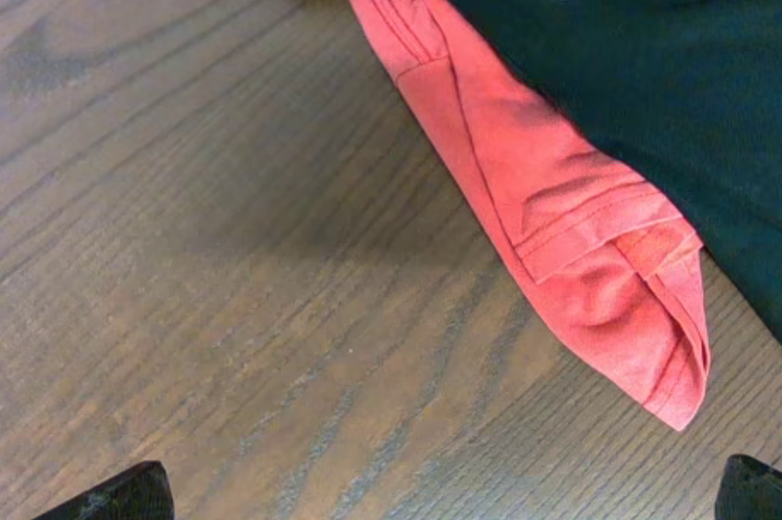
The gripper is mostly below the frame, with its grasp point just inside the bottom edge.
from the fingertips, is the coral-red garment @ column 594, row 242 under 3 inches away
no

